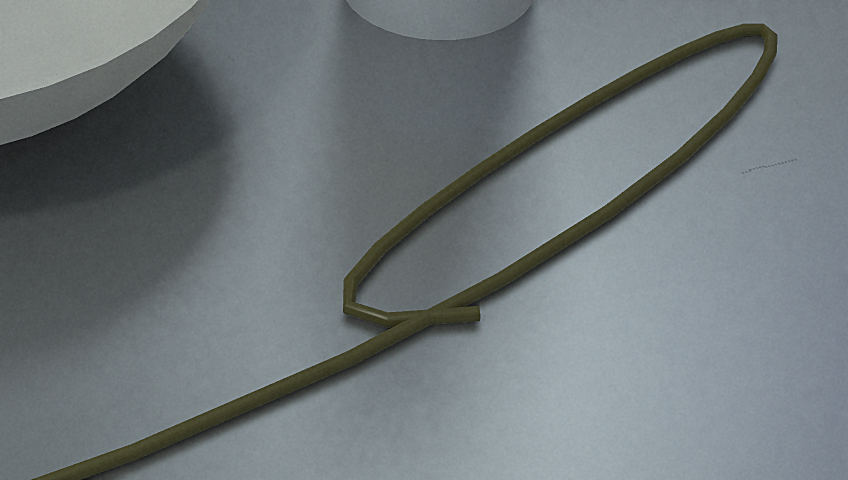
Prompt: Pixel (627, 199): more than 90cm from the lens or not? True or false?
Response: False

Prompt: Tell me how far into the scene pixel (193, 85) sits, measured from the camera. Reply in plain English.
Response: 52.1cm.

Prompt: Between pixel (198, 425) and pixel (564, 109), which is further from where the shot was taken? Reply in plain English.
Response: I think pixel (564, 109).

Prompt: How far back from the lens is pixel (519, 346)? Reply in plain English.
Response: Estimated at 44.7cm.

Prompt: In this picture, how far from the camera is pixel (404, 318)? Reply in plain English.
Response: It's about 44.9cm away.

